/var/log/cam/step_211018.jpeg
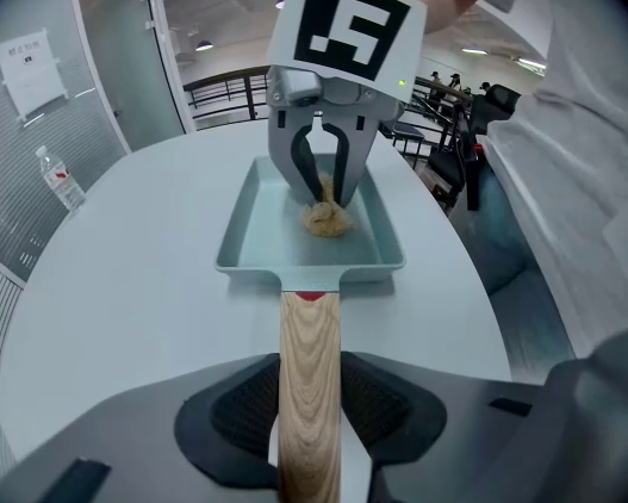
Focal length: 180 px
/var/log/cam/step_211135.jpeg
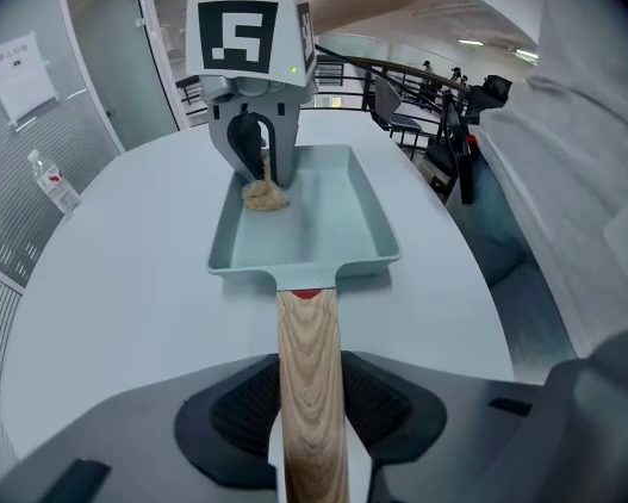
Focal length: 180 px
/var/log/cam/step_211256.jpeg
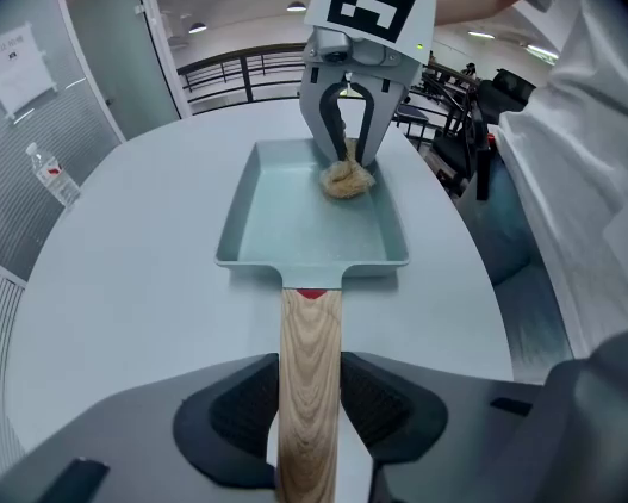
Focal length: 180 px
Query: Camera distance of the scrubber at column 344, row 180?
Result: 18.7 centimeters
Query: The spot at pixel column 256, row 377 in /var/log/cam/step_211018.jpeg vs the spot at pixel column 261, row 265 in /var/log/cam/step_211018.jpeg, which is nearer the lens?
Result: The spot at pixel column 256, row 377 in /var/log/cam/step_211018.jpeg
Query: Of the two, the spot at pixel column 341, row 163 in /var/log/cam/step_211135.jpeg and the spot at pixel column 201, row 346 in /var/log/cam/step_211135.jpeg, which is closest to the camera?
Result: The spot at pixel column 201, row 346 in /var/log/cam/step_211135.jpeg
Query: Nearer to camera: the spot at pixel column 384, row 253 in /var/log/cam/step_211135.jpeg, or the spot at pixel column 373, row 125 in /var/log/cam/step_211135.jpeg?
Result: The spot at pixel column 384, row 253 in /var/log/cam/step_211135.jpeg
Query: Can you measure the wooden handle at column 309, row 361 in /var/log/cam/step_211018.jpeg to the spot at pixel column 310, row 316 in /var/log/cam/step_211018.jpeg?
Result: 3.1 centimeters
